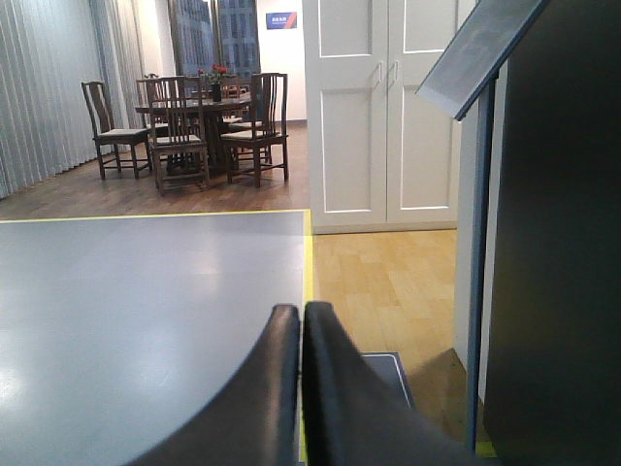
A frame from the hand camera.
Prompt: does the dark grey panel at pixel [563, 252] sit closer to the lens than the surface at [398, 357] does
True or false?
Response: True

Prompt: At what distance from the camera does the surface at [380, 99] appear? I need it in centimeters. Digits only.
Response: 265.6

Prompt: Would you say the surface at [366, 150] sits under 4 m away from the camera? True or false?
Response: True

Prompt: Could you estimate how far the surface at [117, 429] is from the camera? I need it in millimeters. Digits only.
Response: 1311

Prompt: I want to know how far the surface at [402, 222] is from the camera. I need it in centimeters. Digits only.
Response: 292.6

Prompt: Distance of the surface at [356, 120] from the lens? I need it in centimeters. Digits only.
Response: 270.2

